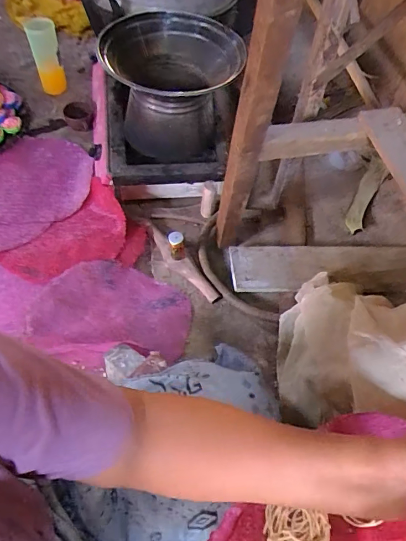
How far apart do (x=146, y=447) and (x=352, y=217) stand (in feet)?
3.29

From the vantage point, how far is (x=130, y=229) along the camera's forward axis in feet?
3.41

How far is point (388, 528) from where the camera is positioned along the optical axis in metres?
0.40

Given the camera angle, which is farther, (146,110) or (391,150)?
(146,110)

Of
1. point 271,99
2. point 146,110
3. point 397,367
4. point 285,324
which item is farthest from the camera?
point 146,110

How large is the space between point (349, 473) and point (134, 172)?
834 mm

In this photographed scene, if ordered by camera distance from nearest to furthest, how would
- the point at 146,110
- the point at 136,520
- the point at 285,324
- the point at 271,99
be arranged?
the point at 136,520, the point at 271,99, the point at 285,324, the point at 146,110

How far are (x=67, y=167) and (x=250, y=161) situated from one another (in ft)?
2.00

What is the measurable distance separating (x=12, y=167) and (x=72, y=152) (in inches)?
6.59

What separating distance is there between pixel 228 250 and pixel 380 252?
41.8 centimetres

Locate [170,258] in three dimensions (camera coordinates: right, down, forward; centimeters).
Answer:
(-7.9, -2.9, 98.6)

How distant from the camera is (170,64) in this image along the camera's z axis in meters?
1.01

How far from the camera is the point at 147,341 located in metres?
0.89

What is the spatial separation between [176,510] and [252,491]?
0.17 m

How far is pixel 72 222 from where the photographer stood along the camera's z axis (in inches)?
41.03

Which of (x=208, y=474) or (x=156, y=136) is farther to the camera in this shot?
(x=156, y=136)

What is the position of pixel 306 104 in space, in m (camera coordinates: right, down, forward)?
(0.227, -0.364, 0.883)

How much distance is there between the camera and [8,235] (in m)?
1.02

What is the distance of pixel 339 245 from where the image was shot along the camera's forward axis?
110.2 centimetres

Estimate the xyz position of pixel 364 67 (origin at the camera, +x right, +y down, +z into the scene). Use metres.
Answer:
(0.424, -0.531, 1.052)

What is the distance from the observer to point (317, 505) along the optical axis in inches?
12.51

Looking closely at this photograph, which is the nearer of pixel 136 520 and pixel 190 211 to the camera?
pixel 136 520

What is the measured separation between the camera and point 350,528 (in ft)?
1.31
